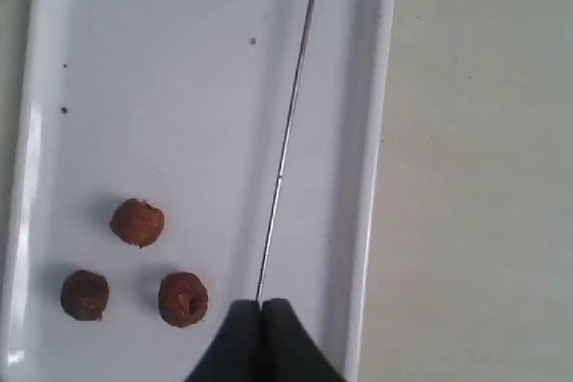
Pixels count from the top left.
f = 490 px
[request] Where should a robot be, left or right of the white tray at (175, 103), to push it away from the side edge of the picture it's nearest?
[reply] Left
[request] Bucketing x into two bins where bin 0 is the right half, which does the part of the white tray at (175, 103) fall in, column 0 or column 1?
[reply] Column 1
